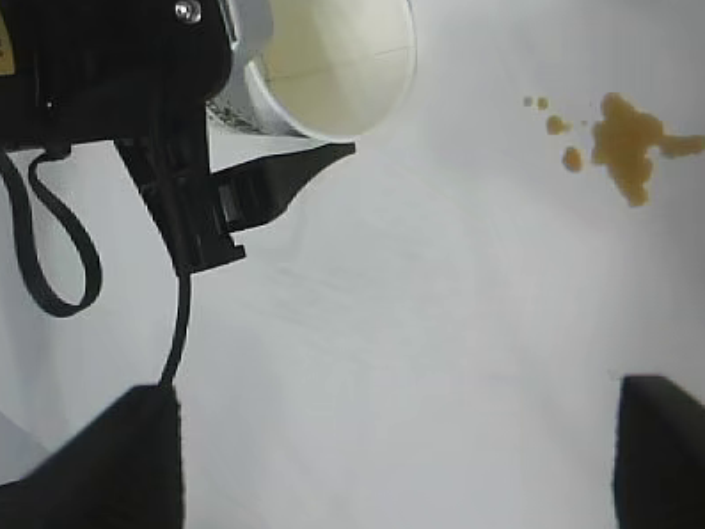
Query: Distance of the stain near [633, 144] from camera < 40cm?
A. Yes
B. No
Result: A
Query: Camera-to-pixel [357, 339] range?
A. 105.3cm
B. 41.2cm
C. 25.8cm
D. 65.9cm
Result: B
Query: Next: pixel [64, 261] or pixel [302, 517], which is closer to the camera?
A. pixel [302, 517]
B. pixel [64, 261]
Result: A
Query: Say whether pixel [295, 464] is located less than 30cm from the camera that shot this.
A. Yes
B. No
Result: B
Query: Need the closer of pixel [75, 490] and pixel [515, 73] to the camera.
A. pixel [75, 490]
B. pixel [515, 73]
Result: A
